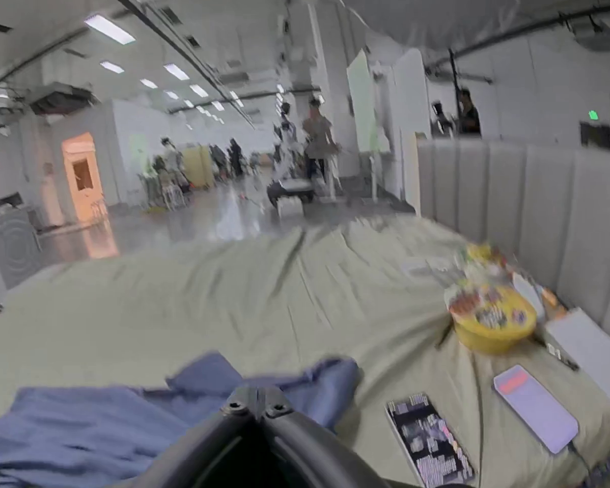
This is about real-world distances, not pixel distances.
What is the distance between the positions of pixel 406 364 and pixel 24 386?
0.743 metres

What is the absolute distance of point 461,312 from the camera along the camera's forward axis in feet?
1.565

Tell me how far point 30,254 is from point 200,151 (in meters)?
5.283

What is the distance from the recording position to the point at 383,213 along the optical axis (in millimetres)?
3428

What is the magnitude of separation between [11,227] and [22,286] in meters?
1.652

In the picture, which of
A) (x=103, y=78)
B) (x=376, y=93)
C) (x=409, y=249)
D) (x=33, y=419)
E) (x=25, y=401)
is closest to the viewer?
(x=33, y=419)

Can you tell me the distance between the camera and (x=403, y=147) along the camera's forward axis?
133.81 inches

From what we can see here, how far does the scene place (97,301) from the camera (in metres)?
0.706

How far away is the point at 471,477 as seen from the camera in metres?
0.229

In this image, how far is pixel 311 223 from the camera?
330.6 centimetres

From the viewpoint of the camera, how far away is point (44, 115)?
4781mm

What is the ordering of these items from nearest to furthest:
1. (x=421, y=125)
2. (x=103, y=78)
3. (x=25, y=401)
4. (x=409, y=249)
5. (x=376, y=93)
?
(x=25, y=401) → (x=409, y=249) → (x=421, y=125) → (x=376, y=93) → (x=103, y=78)

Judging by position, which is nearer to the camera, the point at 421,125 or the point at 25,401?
the point at 25,401

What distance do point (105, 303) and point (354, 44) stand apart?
21.886 ft

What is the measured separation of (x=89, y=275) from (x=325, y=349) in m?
0.991

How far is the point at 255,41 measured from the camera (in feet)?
21.269

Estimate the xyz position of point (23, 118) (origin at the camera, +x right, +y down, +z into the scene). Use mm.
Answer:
(-6941, -3473, 4472)

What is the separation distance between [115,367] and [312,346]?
1.272 ft

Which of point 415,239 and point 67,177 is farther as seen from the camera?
point 67,177

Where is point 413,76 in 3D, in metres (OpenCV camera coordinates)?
(1.174, -1.725, 2.588)

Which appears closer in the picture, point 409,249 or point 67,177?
point 409,249

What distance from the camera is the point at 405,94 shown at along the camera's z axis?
115.84 inches

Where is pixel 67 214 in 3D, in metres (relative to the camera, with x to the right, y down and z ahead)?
(-6.153, -0.911, 5.818)
